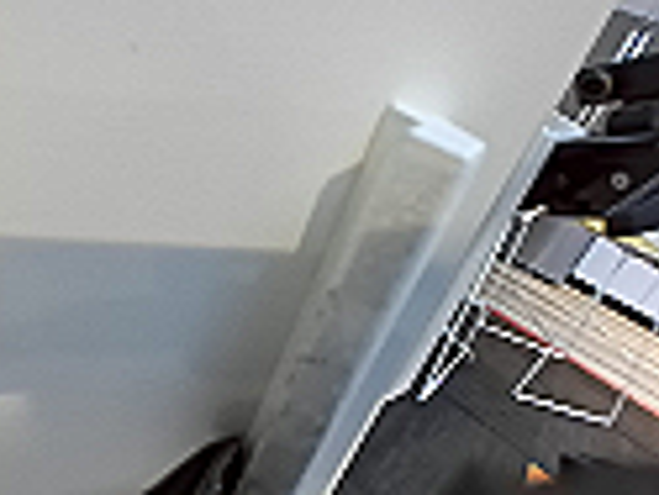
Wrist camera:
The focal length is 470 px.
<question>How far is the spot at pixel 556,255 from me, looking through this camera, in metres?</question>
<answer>about 3.41 m</answer>
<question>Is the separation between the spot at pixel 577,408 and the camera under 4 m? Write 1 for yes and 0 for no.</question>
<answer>1</answer>
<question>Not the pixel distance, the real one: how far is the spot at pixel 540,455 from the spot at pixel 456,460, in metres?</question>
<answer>about 0.41 m</answer>
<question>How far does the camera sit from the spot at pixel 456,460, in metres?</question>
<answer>about 1.54 m</answer>
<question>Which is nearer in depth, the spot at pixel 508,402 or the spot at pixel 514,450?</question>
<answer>the spot at pixel 514,450</answer>
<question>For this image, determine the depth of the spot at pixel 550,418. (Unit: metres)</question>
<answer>about 1.98 m</answer>
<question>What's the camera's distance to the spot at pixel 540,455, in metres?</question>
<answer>about 1.72 m</answer>
